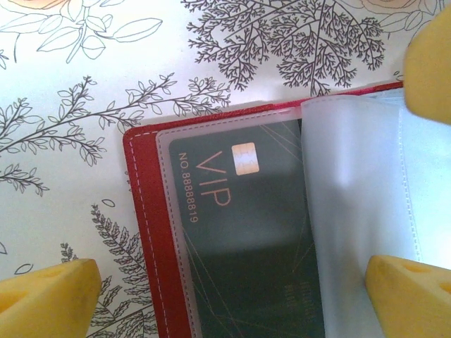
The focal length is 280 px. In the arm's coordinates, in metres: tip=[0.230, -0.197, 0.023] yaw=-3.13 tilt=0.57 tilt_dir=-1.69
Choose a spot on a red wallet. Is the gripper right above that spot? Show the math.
Red wallet: at (170, 274)
Going straight down, the gripper lands at: (231, 264)
Error right in the image ~ -0.023 m
Error up in the image ~ -0.004 m
Image right, in the arm's axes = (cos(yaw), sin(yaw)) = (cos(-3.13), sin(-3.13)) = (-1.000, -0.012)
Image up, in the arm's axes = (-sin(yaw), cos(yaw)) = (0.012, -1.000)
Move = error right * image right + error up * image up = -0.023 * (-1.000, -0.012) + (-0.004) * (0.012, -1.000) = (0.023, 0.004) m
New position = tip + move = (0.230, -0.197) + (0.023, 0.004) = (0.253, -0.193) m
Distance to move = sqrt(0.023**2 + 0.004**2) = 0.023 m
Lined up (within 0.02 m)? 0.023 >= 0.02, so no
